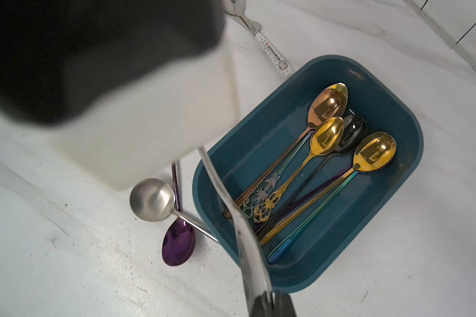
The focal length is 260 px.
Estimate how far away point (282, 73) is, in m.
0.377
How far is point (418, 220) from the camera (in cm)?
32.5
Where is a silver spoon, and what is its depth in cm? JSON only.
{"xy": [235, 3], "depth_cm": 39.1}
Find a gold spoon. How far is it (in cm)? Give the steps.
Pixel: (324, 140)
Edges: (260, 222), (341, 118)
Size in the image = √((341 − 260)² + (222 − 118)²) = 132 px
Actual size ≈ 15.9 cm
Depth = focal length × actual size / size in the image = 260 × 15.9 / 132 = 31.3 cm
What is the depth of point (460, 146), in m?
0.350
